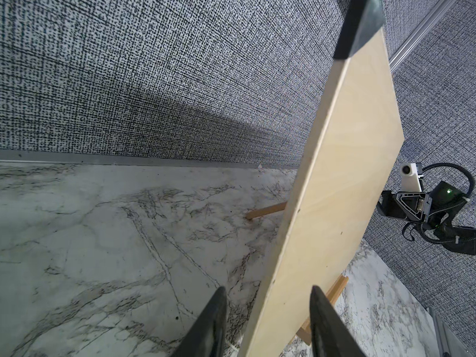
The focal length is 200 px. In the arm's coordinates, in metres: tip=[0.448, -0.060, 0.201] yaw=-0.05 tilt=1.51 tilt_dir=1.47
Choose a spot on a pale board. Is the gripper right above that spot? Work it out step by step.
Pale board: at (355, 140)
Where the gripper would land: below the picture
Gap right in the picture: about 0.039 m
Gap up in the picture: about 0.096 m
Picture right, in the arm's axes = (cos(yaw), sin(yaw)) = (cos(-0.05), sin(-0.05)) = (0.999, -0.050)
Picture up, in the arm's axes = (-sin(yaw), cos(yaw)) = (0.050, 0.999)
Move = gap right * picture right + gap up * picture up = 0.039 * (0.999, -0.050) + 0.096 * (0.050, 0.999) = (0.044, 0.094) m
Goal = tip + move = (0.448, -0.060) + (0.044, 0.094) = (0.492, 0.034) m
Length of the move = sqrt(0.044^2 + 0.094^2) = 0.104 m
Lined up (within 0.02 m)? 0.104 >= 0.02, so no
